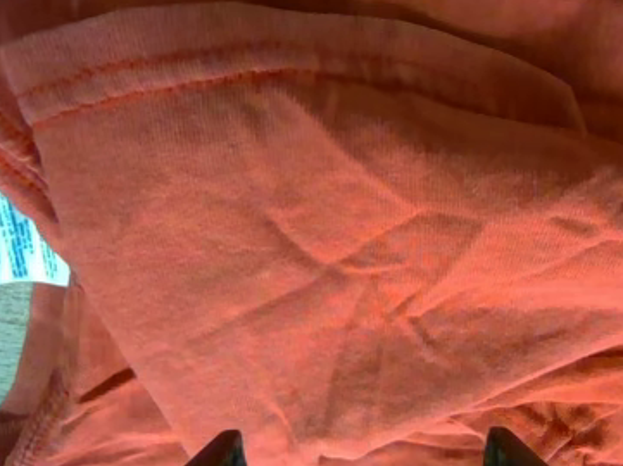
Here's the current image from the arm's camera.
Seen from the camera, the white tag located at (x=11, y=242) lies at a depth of 0.152 meters.
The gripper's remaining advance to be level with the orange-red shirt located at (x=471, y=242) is 0.038 meters.
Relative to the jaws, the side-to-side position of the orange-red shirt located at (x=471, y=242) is 0.023 meters right.
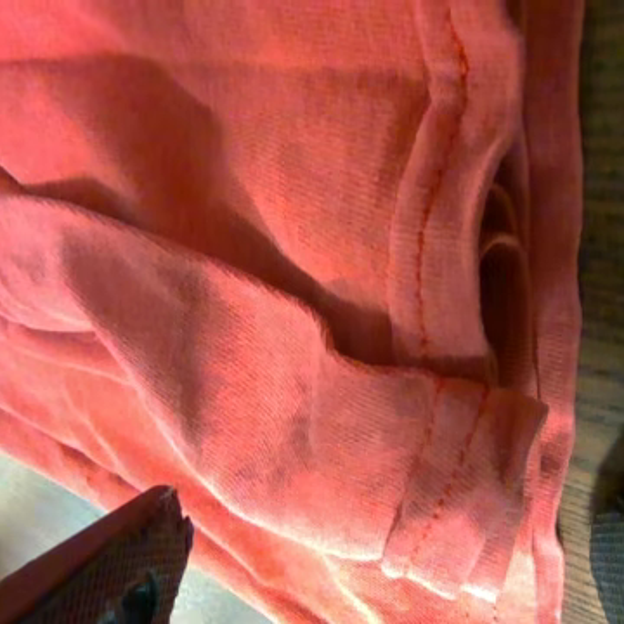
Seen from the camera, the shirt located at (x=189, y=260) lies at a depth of 0.102 meters.
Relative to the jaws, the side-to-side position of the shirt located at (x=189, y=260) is 0.036 meters left.
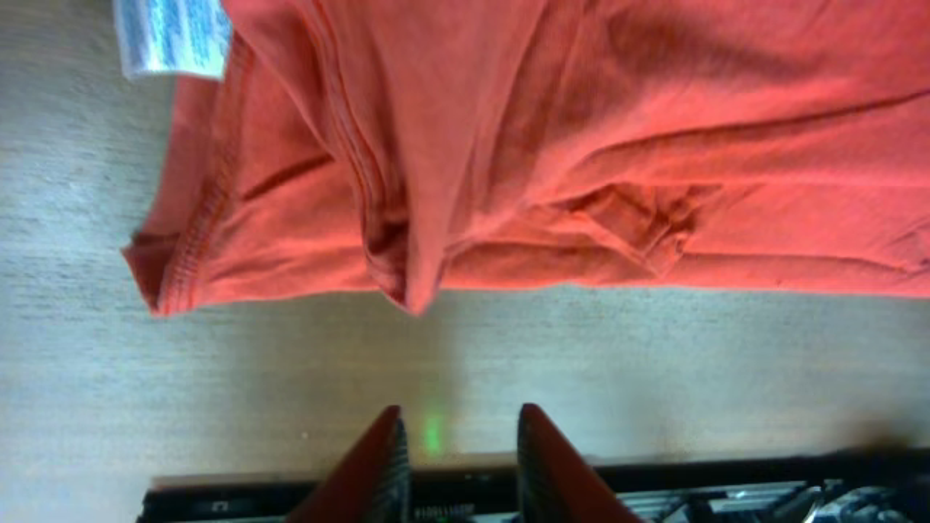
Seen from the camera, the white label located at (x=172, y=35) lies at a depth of 0.122 meters.
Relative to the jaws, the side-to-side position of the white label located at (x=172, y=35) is 0.076 meters left.
